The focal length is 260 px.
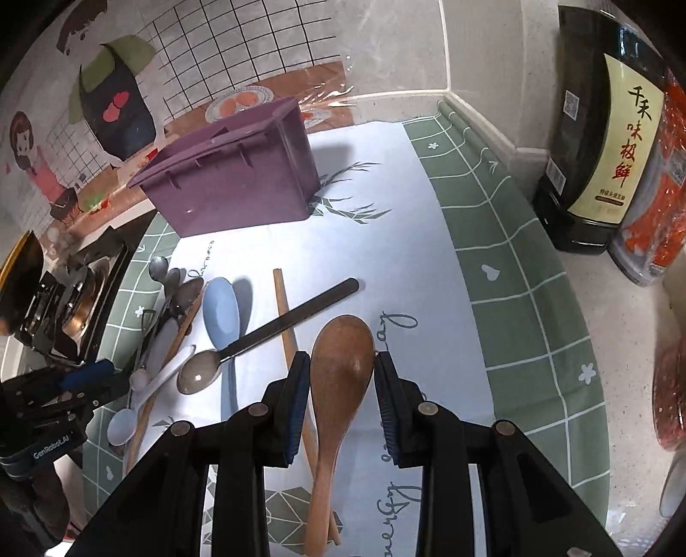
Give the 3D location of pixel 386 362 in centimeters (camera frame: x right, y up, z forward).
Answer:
(1.9, -3.1, 10.9)

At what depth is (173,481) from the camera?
0.140ft

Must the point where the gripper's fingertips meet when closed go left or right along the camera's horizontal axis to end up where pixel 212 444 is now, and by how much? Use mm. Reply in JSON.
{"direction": "left", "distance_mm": 39}

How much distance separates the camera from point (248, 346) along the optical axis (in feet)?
0.59

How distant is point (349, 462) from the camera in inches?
5.06

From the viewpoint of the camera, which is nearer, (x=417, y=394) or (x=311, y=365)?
(x=417, y=394)

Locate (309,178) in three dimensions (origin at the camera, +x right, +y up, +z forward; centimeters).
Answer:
(-3.1, 10.9, 24.0)

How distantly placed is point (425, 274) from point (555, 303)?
3.92 inches

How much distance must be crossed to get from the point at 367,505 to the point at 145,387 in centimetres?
20.7

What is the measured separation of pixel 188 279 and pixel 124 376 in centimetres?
12.6

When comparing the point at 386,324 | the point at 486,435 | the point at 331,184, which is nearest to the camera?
the point at 486,435

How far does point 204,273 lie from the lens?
240 millimetres

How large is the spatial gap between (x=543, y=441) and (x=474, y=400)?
56 mm

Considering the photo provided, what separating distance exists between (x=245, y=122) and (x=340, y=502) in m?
0.33

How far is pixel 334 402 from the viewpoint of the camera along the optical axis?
0.11m

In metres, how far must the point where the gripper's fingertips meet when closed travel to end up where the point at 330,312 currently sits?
0.06

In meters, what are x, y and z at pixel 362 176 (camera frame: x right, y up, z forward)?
(0.022, 0.124, 0.268)

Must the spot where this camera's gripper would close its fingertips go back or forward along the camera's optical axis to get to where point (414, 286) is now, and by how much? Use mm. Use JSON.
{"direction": "forward", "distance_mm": 54}

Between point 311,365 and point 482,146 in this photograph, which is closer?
point 311,365

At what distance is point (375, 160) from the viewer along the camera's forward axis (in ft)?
0.93

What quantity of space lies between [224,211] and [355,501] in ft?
0.88

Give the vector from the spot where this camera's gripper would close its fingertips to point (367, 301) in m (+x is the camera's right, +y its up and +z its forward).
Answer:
(0.017, 0.029, 0.056)

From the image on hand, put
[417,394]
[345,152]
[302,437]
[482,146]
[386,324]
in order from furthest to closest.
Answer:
1. [345,152]
2. [482,146]
3. [386,324]
4. [302,437]
5. [417,394]

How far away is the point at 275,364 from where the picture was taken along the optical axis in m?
0.17

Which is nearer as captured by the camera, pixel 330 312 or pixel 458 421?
pixel 458 421

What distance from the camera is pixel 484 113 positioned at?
0.21 meters

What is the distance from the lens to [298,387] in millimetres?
93
